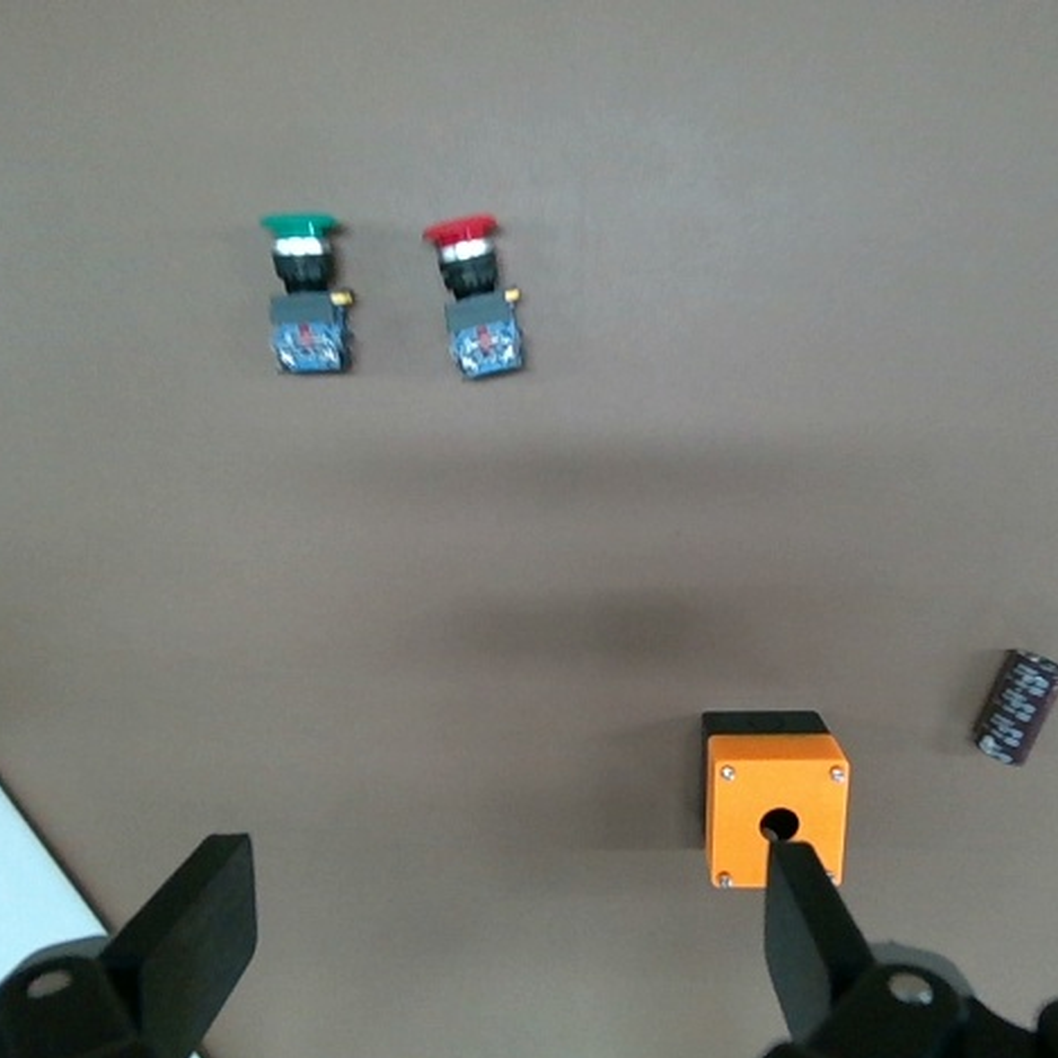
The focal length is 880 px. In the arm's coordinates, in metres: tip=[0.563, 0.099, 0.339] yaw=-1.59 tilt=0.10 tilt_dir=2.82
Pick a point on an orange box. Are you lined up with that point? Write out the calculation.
Orange box: at (779, 772)
Spot straight below the gripper: (569, 523)
Gap right in the picture ~ 0.113 m
Gap up in the picture ~ -0.128 m
Picture right, in the arm's axes = (cos(yaw), sin(yaw)) = (cos(-1.59), sin(-1.59)) = (-0.019, -1.000)
Picture up, in the arm's axes = (-sin(yaw), cos(yaw)) = (1.000, -0.019)
Move = gap right * picture right + gap up * picture up = 0.113 * (-0.019, -1.000) + (-0.128) * (1.000, -0.019) = (-0.130, -0.111) m
Target = tip + move = (0.563, 0.099) + (-0.130, -0.111) = (0.433, -0.012) m
Length of the move = sqrt((-0.130)**2 + (-0.111)**2) = 0.171 m
Lined up (within 0.02 m)? 0.171 >= 0.02, so no
